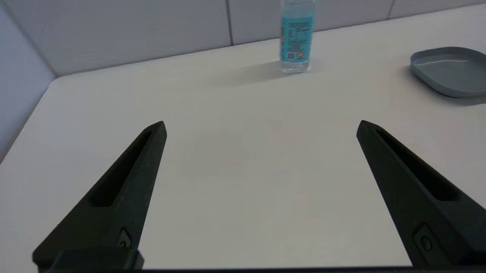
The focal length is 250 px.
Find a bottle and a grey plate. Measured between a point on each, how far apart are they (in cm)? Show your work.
Bottle: at (291, 32), depth ≈ 42.2 cm
Grey plate: at (449, 67), depth ≈ 44.7 cm
Offset in the image plane ≈ 30.2 cm
Depth offset = 44.7 − 42.2 = 2.5 cm
Total distance = √(offset in the image plane² + depth offset²) = √(30.2² + 2.5²) = 30.3 cm
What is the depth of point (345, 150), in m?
0.34
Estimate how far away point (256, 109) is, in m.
0.41
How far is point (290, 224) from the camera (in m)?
0.28
